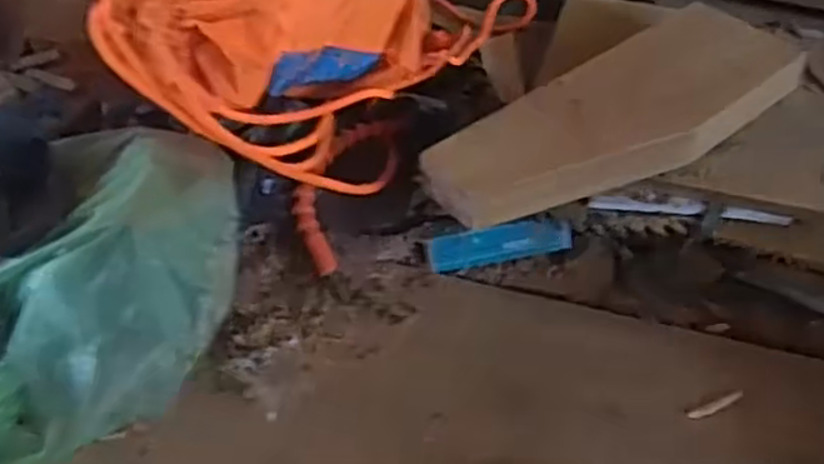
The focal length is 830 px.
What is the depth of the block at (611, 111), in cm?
63.5
